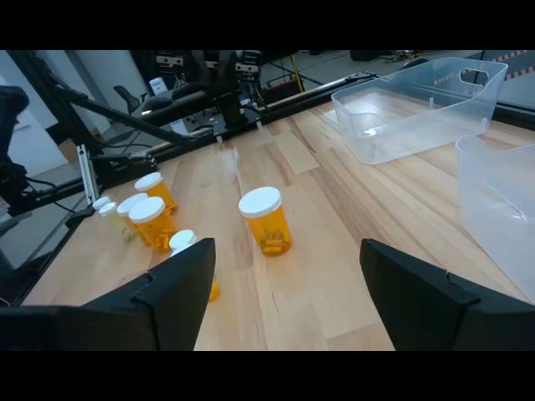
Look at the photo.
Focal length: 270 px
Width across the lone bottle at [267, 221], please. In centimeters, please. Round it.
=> 4 cm
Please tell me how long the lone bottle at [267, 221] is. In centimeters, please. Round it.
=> 8 cm
